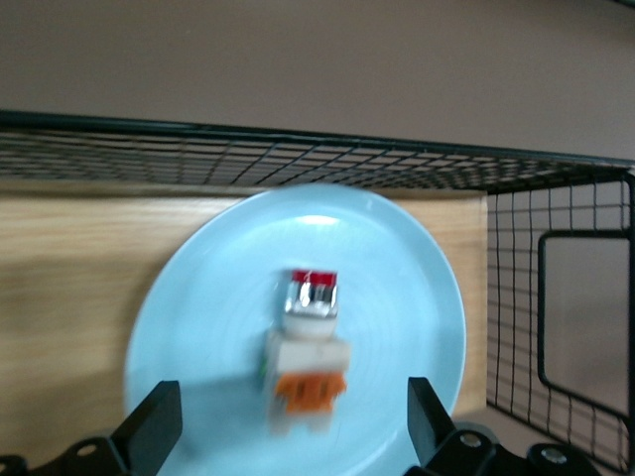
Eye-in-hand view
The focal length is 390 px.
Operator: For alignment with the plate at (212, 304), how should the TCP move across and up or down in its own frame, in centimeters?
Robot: Left by 4.6 centimeters, up by 2.6 centimeters.
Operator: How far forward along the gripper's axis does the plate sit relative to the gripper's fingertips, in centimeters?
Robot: 3.9 centimeters.
